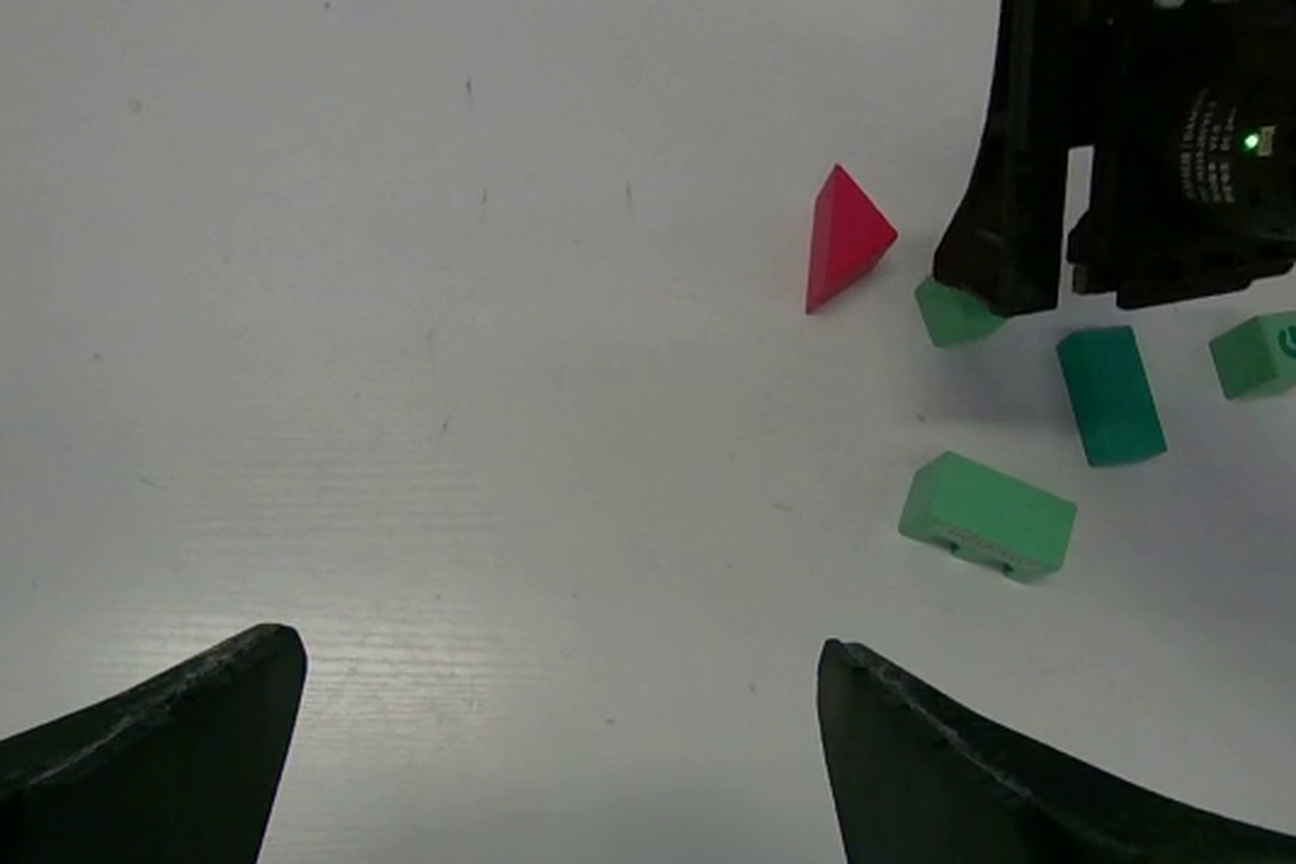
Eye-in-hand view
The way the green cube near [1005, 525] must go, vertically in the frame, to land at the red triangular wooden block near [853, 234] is up.
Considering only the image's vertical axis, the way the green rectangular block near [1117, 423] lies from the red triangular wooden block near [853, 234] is down.
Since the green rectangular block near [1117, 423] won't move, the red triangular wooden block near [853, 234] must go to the right in the image to meet it.
